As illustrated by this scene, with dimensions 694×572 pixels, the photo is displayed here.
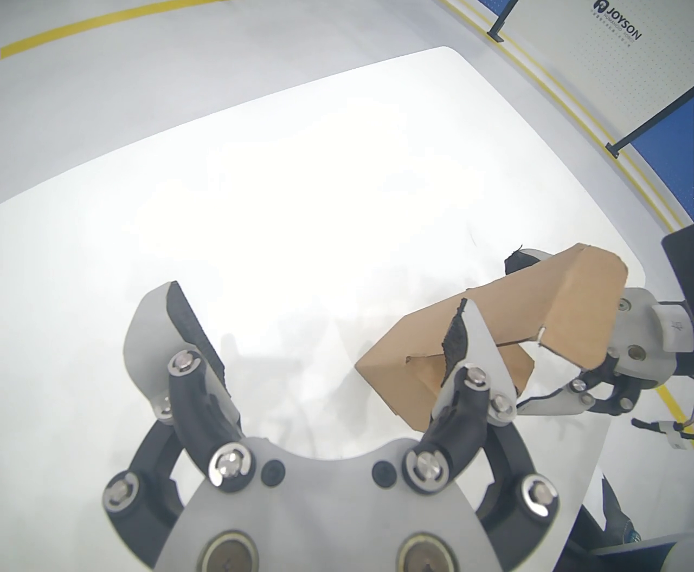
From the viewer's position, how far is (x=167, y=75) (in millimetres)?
1015

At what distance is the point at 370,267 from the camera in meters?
0.269

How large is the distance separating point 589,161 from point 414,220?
8.243ft

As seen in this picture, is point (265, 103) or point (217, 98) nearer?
point (265, 103)

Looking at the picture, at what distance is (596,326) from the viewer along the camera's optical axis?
0.111 m

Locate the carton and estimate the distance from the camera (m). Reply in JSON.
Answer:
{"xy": [508, 318], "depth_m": 0.131}

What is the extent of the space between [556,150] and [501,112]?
6.073ft

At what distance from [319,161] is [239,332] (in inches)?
8.09

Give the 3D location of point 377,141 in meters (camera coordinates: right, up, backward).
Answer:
(0.058, 0.192, -0.329)

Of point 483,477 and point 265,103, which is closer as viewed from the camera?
point 483,477

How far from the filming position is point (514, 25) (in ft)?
6.254

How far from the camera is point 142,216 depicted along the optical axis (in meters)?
0.218

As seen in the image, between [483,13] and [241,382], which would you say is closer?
[241,382]

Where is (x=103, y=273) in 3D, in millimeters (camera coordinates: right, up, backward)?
(-180, 13, -196)

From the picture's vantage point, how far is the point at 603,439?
29.6 cm

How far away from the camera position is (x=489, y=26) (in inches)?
78.94

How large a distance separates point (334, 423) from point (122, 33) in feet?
5.838

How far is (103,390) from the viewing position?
17.5 centimetres
